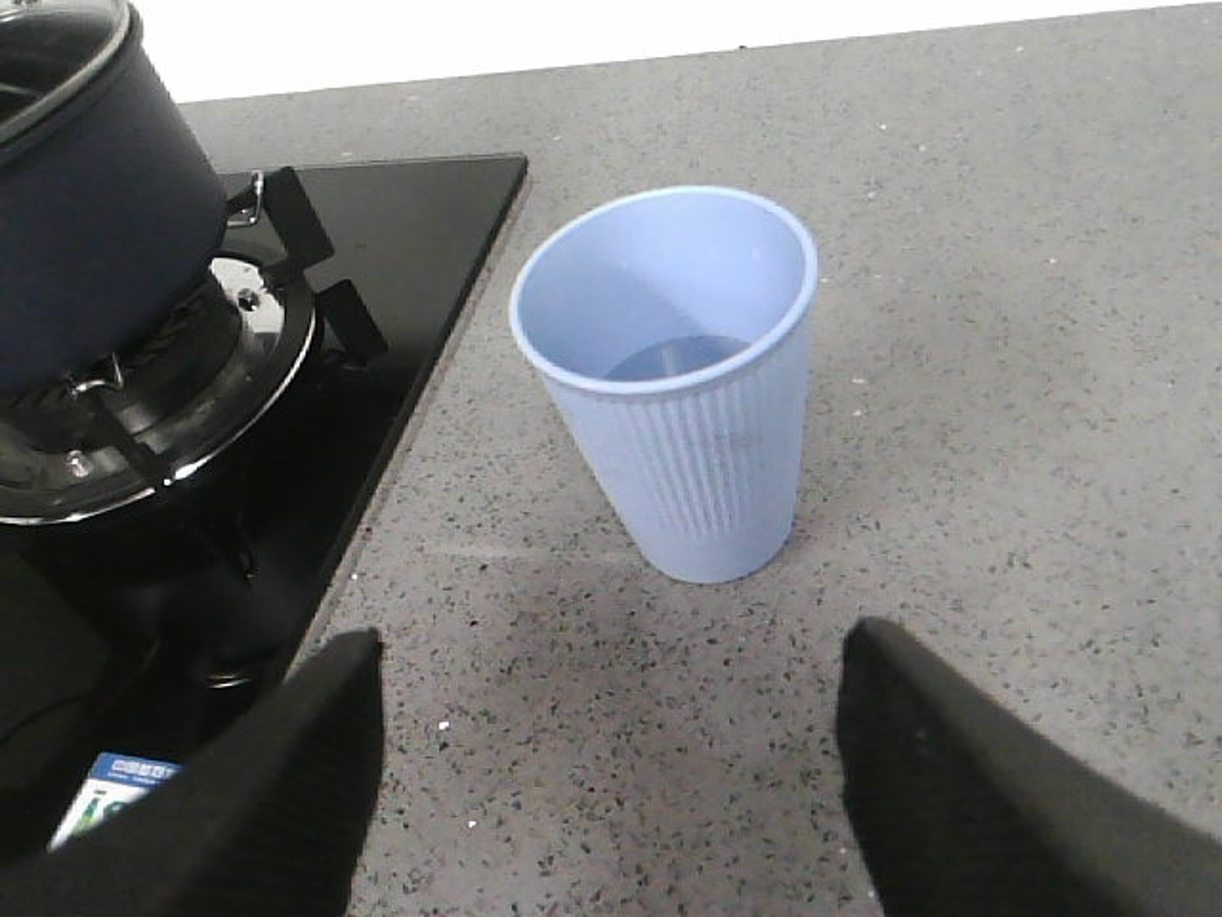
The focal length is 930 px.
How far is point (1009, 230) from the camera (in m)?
0.389
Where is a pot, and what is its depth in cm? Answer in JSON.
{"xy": [111, 195], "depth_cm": 32.9}
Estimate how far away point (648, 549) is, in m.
0.300
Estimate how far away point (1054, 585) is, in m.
0.281
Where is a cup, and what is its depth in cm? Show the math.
Position in the image: (659, 316)
Opposite edges: (641, 548), (672, 188)
Apparent size = sqrt((672 - 641)^2 + (548 - 188)^2) = 361 px
Real size ≈ 11.0 cm
Depth = focal length * real size / apparent size = 930 * 11.0 / 361 = 28.3 cm
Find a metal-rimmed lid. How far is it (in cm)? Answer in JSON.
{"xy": [58, 42], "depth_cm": 37.2}
